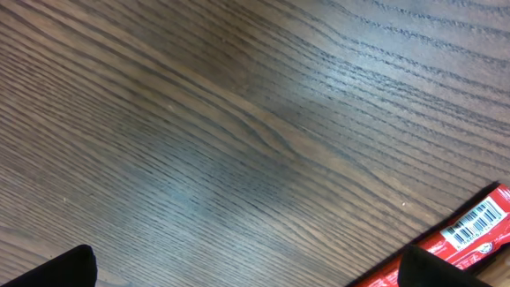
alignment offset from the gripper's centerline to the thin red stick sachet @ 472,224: Right 134 mm, then down 34 mm.
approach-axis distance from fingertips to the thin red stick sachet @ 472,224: 61 mm.
